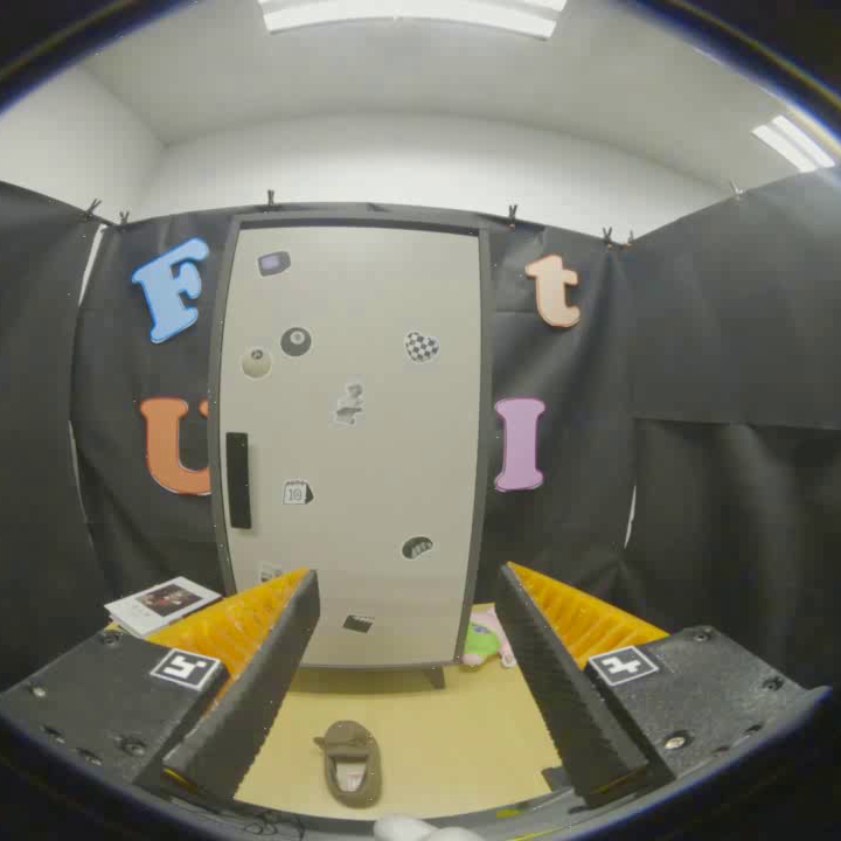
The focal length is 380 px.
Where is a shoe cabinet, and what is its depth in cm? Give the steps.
Pixel: (352, 444)
Endpoints: (222, 437), (479, 453)
Span in pixels = sqrt((479 - 222)^2 + (453 - 437)^2) = 257 px
Physical span ≈ 35.9 cm
Depth = focal length * physical span / span in pixels = 380 * 35.9 / 257 = 53.1 cm
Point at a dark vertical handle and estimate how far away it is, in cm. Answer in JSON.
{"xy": [238, 479], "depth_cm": 49.0}
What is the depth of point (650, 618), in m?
0.937
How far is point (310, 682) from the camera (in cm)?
62.3
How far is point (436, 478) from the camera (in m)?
0.530
